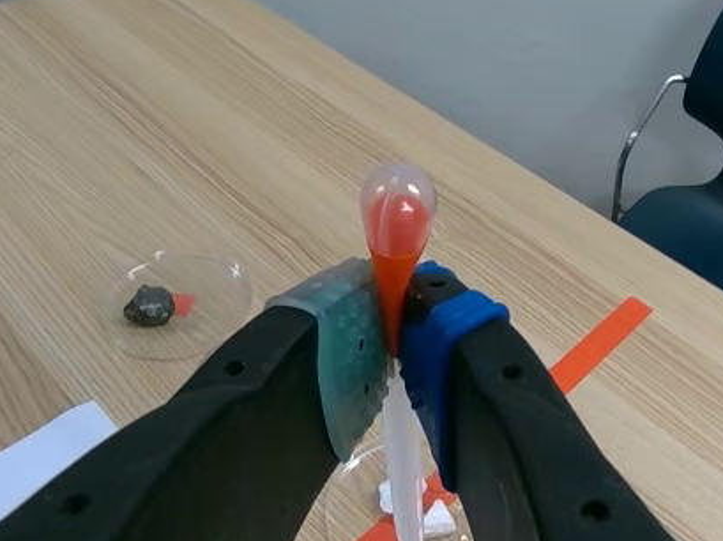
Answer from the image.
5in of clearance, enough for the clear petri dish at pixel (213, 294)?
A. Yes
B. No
A.

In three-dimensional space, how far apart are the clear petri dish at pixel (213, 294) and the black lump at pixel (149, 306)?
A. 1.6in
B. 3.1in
A.

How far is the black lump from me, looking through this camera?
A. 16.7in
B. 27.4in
A.

